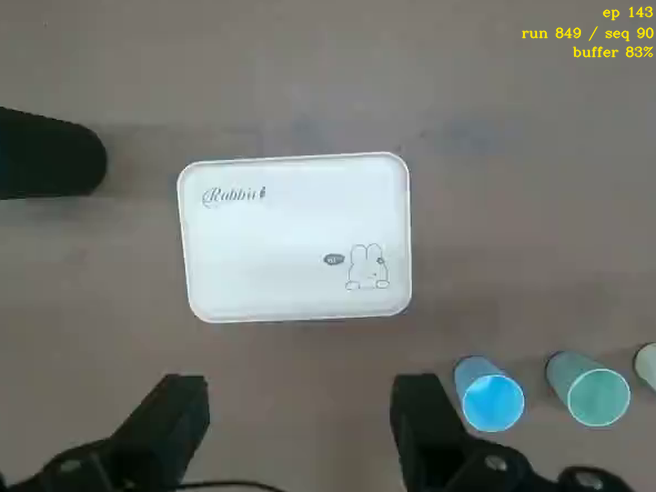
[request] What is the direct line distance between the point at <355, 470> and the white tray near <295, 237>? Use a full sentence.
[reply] Measured in 3D, the distance from the point at <355, 470> to the white tray near <295, 237> is 14 in.
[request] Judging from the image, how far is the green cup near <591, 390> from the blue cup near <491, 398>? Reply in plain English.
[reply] Straight-line distance, the green cup near <591, 390> to the blue cup near <491, 398>: 5 in.
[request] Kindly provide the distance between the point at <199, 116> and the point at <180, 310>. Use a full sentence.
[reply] The point at <199, 116> and the point at <180, 310> are 11 in apart.
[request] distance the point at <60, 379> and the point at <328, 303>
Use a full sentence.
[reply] The vector from the point at <60, 379> to the point at <328, 303> has a length of 16 in.
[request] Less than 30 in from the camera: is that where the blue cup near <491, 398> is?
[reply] yes
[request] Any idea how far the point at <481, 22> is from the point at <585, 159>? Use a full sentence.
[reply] A straight line from the point at <481, 22> to the point at <585, 159> would be 9 in long.
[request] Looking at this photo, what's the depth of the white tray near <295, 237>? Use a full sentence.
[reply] In camera coordinates, the white tray near <295, 237> has a depth of 23 in.
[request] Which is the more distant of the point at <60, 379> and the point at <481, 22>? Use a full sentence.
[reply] Of the two, the point at <60, 379> and the point at <481, 22>, the farther is the point at <60, 379>.
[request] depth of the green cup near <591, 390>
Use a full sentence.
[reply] The green cup near <591, 390> appears at a camera distance of 22 in.
